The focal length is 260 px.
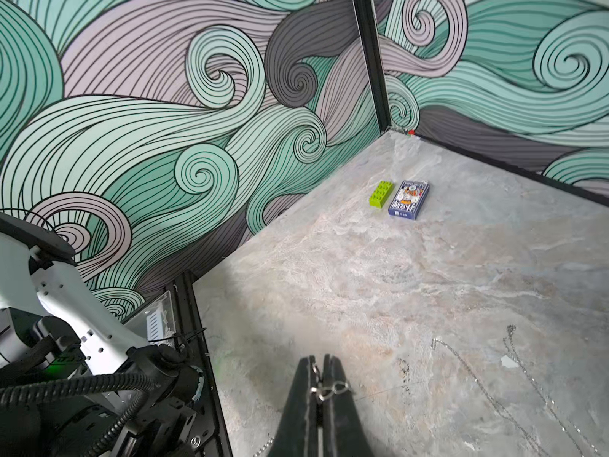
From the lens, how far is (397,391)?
36.8 cm

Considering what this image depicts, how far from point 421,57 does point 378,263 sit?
463 mm

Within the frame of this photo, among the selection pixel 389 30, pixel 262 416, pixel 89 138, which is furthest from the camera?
pixel 389 30

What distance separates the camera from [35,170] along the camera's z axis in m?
0.490

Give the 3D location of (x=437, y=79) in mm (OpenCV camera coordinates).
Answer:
(311, -323, 581)

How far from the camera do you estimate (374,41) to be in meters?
0.672

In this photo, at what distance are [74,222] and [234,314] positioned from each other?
37.3cm

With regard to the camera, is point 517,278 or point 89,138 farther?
point 89,138

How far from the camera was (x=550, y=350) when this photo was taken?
329mm

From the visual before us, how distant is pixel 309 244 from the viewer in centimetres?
61.4

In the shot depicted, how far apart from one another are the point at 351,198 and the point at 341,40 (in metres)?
0.380

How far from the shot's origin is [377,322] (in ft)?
1.438

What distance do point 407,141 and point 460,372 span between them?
0.567m

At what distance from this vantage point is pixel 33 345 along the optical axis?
25.1 centimetres

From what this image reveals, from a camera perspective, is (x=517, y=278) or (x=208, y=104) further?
(x=208, y=104)

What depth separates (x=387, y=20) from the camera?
61.1 centimetres

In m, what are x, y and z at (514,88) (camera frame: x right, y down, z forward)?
(0.393, -0.244, 0.457)
